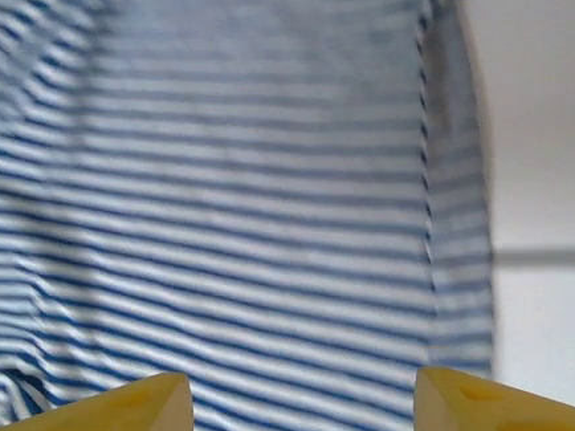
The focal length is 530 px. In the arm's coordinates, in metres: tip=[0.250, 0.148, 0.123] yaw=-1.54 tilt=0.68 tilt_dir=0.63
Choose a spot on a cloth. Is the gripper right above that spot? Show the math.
Cloth: at (167, 146)
Where the gripper would land: (424, 320)
Offset right in the picture: about -0.113 m
Offset up in the picture: about 0.075 m
Picture right, in the arm's axes = (cos(yaw), sin(yaw)) = (cos(-1.54), sin(-1.54)) = (0.031, -1.000)
Picture up, in the arm's axes = (-sin(yaw), cos(yaw)) = (1.000, 0.031)
Move = offset right * picture right + offset up * picture up = -0.113 * (0.031, -1.000) + 0.075 * (1.000, 0.031) = (0.071, 0.115) m
New position = tip + move = (0.250, 0.148) + (0.071, 0.115) = (0.321, 0.263) m
Length of the move = sqrt(0.071^2 + 0.115^2) = 0.135 m
Lined up (within 0.02 m)? 0.135 >= 0.02, so no
